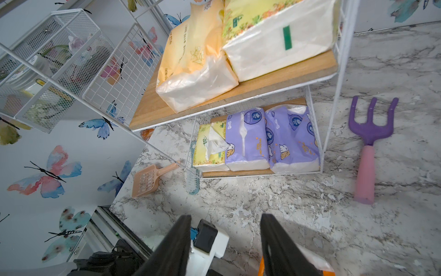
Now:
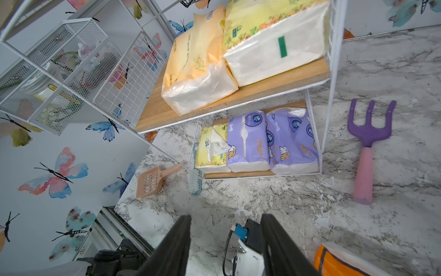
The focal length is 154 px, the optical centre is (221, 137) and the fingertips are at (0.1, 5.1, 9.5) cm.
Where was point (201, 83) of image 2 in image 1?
[199, 77]
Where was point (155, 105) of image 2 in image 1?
[150, 102]
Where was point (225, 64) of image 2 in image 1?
[225, 57]
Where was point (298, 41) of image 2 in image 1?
[304, 32]
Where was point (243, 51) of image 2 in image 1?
[245, 43]
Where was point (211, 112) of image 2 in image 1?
[209, 109]
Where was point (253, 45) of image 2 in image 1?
[255, 35]
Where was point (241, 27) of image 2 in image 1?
[242, 16]
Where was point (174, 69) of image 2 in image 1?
[170, 63]
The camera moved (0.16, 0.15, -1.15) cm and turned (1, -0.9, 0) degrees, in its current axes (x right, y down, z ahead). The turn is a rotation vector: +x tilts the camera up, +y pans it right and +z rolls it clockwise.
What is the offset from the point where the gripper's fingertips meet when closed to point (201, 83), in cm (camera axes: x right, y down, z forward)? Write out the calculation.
Match in image 1: (199, 77)
Lens distortion: small
With the camera's turn undone = (199, 77) rotated by (-1, 0.9, 0) degrees = (202, 80)
Shift in y = 80 - 83 = -3 px, too small to triangulate
Depth by eye ≈ 17.4 cm
Right of the camera ≈ -2.2 cm
Down from the camera ≈ -5.6 cm
From the fingertips = (right, down, depth) - fingertips = (-2.2, -5.6, 17.4) - (0.1, 5.1, 9.5) = (-2.3, -10.7, 7.9) cm
Between the fingers? no
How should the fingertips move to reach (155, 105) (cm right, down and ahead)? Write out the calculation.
Match in image 1: (150, 102)
Lens distortion: small
With the camera's turn undone = (150, 102) rotated by (-1, 0.9, 0) degrees = (153, 105)
Shift in x = 153 - 155 = -2 px, too small to triangulate
Depth by eye ≈ 27.7 cm
Right of the camera ≈ -11.9 cm
Down from the camera ≈ -5.2 cm
From the fingertips = (right, down, depth) - fingertips = (-11.9, -5.2, 27.7) - (0.1, 5.1, 9.5) = (-12.0, -10.3, 18.2) cm
Between the fingers? no
